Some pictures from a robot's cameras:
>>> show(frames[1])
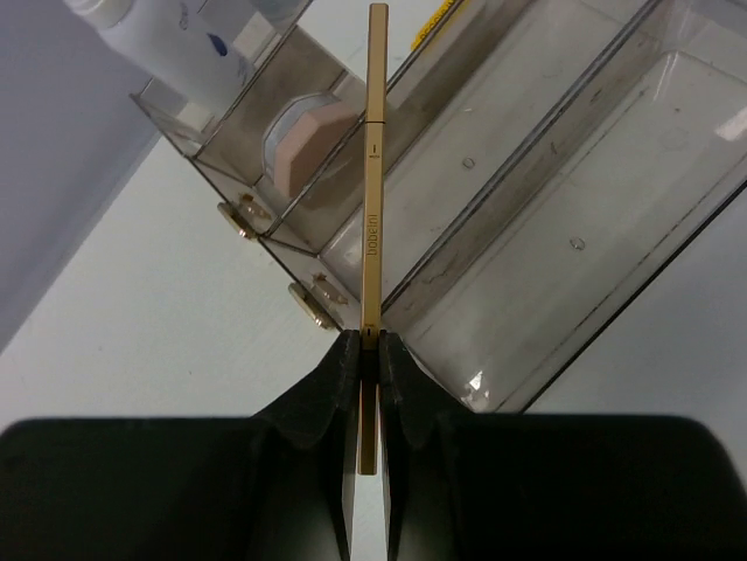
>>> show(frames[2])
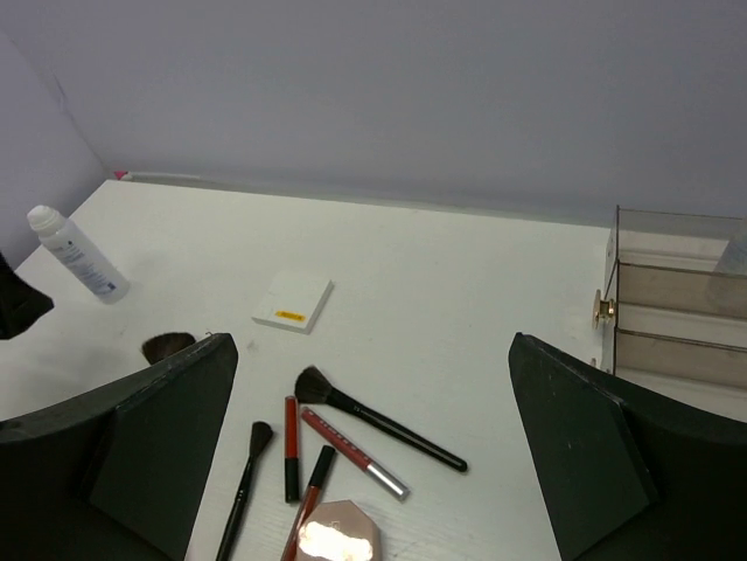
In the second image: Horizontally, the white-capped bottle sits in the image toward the left.
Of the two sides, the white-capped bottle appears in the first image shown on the left.
